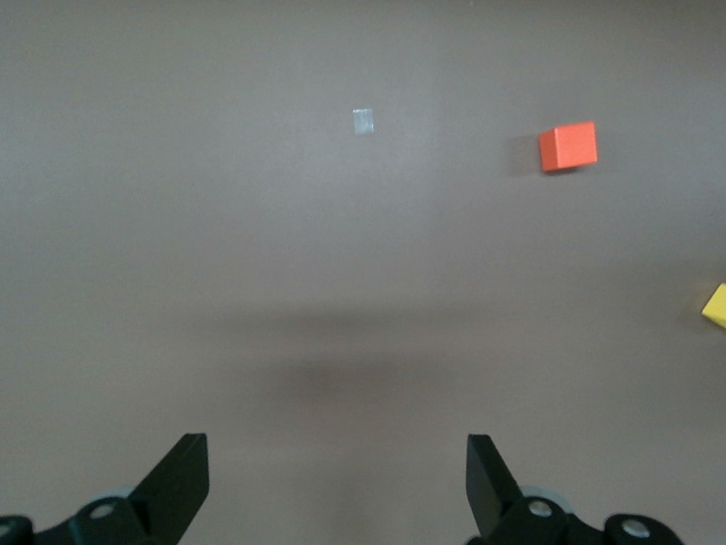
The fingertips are 431 millimetres off the tabletop.
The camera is 584 millimetres above the tabletop.
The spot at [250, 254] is 0 millimetres above the tabletop.
